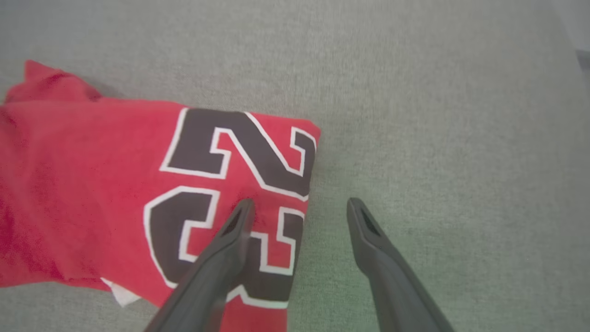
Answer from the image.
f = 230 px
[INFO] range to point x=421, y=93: 6.9 inches.
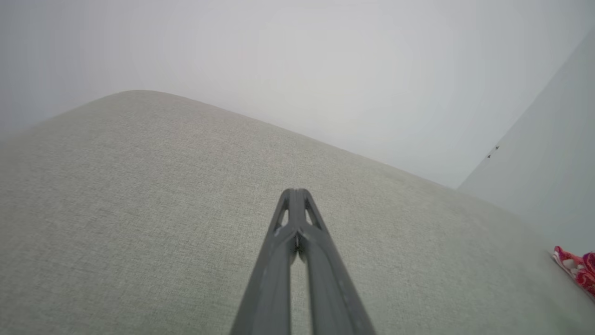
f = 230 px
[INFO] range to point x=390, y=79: 26.0 inches.
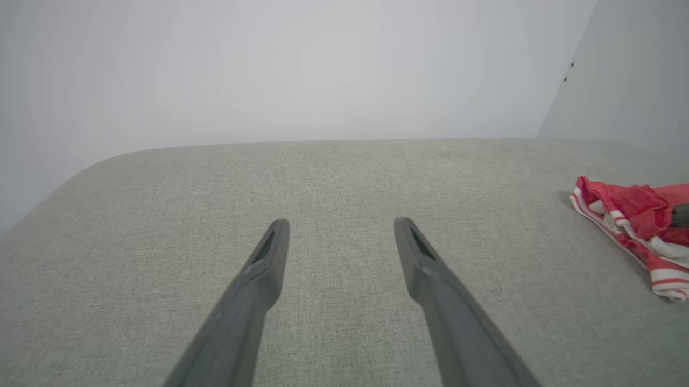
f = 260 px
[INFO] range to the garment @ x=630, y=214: 9.6 inches.
